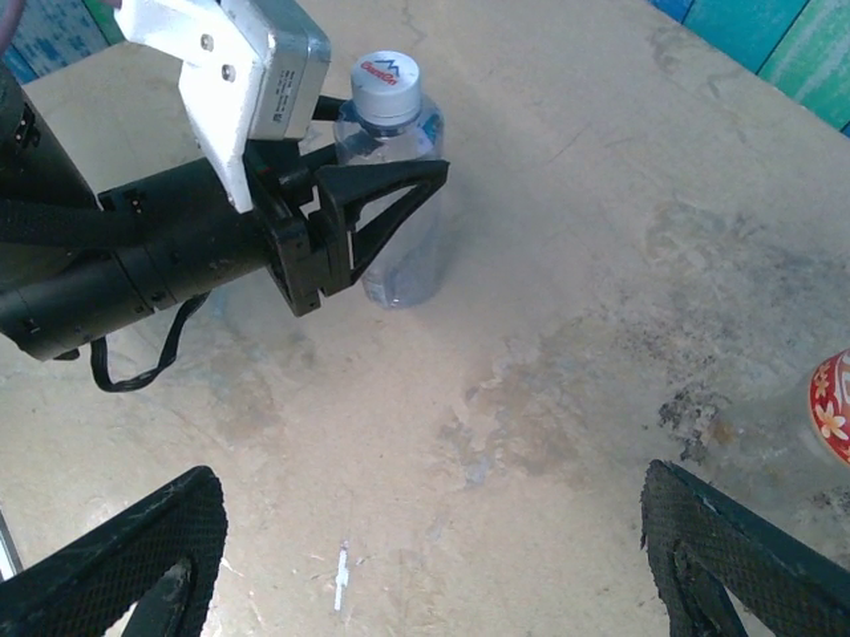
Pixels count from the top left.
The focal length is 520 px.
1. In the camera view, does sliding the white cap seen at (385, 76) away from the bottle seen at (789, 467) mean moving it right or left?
Left.
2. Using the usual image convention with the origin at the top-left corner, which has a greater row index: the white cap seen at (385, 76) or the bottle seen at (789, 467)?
The bottle.
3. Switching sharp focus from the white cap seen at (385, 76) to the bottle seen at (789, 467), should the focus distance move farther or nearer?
Farther.
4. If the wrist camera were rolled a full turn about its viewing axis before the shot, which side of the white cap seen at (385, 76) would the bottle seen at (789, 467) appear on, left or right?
Right.
